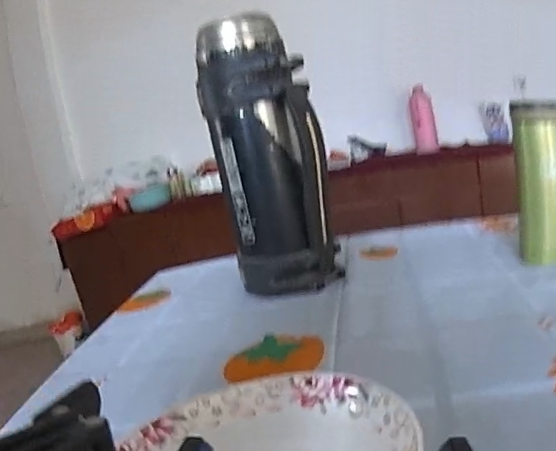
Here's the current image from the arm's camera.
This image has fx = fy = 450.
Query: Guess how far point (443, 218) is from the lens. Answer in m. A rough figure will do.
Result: 2.1 m
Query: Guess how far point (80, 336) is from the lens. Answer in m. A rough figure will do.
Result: 2.8 m
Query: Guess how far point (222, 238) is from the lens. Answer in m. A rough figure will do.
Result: 2.4 m
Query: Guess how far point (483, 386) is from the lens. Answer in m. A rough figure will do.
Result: 0.3 m
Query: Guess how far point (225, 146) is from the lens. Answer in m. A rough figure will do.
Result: 0.5 m
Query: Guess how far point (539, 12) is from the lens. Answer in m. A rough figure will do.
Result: 2.1 m
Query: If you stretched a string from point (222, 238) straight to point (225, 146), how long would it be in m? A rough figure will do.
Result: 1.9 m
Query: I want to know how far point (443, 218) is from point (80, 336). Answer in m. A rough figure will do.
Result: 2.4 m
